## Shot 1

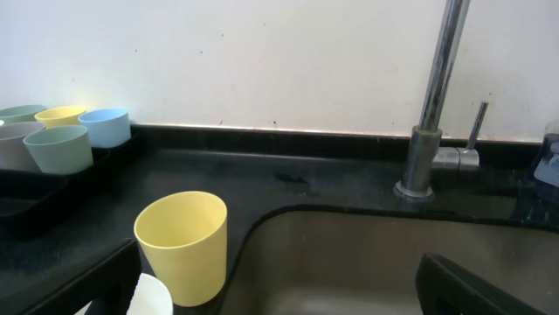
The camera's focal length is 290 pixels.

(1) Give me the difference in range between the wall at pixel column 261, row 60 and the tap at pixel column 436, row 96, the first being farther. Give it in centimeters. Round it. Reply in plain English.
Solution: Around 11 cm deeper.
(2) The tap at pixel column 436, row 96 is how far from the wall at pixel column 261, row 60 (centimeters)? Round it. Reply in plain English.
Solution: I get 27 cm.
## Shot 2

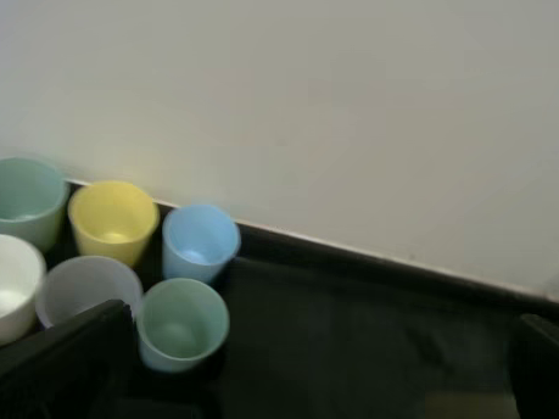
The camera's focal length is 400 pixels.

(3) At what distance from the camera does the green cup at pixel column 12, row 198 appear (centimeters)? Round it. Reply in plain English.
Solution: About 38 cm from the camera.
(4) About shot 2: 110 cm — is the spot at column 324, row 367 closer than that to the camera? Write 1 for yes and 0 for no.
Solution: 1
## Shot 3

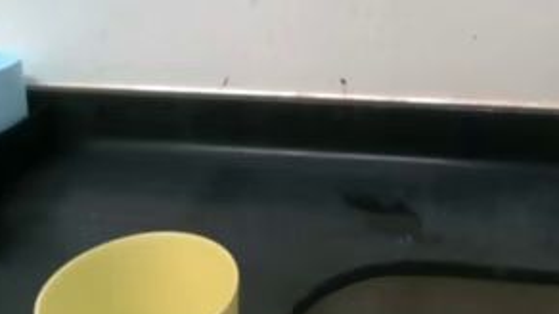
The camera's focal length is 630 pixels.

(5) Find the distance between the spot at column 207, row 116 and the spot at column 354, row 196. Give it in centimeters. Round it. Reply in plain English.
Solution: About 15 cm apart.
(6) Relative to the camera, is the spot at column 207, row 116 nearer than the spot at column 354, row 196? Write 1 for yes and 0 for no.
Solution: 0
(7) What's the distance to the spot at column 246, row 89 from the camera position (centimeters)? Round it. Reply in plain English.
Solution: Around 54 cm.
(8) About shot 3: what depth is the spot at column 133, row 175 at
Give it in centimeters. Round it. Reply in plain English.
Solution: Estimated at 53 cm.
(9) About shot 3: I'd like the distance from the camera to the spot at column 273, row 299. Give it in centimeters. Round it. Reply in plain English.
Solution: The depth is 37 cm.
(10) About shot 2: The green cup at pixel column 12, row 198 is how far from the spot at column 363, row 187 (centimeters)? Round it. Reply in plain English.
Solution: It's about 35 cm.
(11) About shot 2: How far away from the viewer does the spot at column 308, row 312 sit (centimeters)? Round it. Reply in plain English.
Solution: Roughly 50 cm.
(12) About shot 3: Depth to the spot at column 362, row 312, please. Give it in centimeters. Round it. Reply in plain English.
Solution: About 36 cm from the camera.
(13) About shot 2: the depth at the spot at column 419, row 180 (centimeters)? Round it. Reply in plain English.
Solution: Maybe 43 cm.
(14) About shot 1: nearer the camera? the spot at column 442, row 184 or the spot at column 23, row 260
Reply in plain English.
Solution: I'd say the spot at column 23, row 260.
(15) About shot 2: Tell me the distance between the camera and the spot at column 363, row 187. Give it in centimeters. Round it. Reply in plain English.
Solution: Its depth is about 43 cm.
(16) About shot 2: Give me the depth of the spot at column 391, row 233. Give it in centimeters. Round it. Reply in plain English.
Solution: About 50 cm.
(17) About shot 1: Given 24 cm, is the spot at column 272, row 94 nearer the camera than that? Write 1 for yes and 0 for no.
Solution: 0
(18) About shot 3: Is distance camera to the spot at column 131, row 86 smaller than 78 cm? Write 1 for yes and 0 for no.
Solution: 1
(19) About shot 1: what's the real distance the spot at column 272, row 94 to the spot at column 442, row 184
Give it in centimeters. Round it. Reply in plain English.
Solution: The distance is about 31 cm.
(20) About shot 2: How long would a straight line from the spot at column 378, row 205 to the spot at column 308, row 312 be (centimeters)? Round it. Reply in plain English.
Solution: Roughly 16 cm in a straight line.
